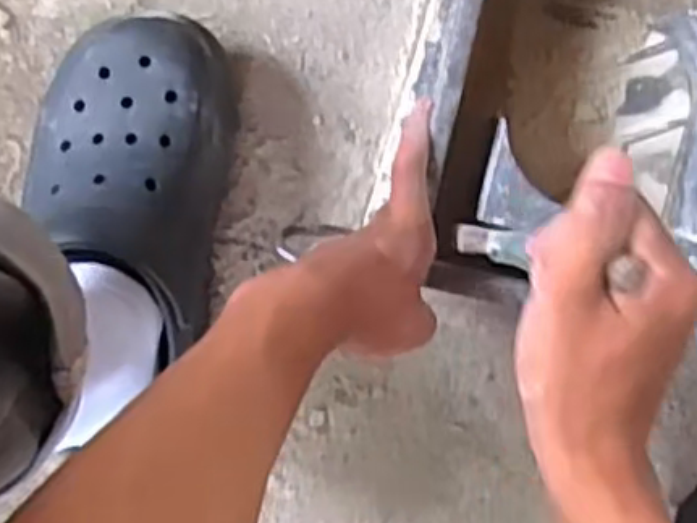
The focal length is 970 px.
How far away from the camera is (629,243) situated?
0.352m

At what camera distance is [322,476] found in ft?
2.212

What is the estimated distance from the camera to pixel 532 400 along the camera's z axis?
0.364 m

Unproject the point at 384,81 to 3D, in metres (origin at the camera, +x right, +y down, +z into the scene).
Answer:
(0.026, -0.123, 0.655)

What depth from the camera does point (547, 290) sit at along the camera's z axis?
0.355 metres

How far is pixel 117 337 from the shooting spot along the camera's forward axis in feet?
1.795

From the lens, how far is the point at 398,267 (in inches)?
18.98

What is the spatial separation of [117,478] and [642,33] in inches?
17.26

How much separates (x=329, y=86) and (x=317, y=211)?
0.085 metres

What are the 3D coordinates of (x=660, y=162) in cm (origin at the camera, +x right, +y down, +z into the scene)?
(20.5, -6.4, 60.8)

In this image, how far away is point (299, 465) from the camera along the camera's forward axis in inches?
26.49

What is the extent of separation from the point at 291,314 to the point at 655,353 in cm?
14.9

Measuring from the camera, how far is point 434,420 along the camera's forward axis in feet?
2.224

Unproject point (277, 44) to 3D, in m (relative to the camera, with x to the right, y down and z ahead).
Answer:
(-0.045, -0.147, 0.656)

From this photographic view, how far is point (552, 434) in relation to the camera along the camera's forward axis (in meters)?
0.361
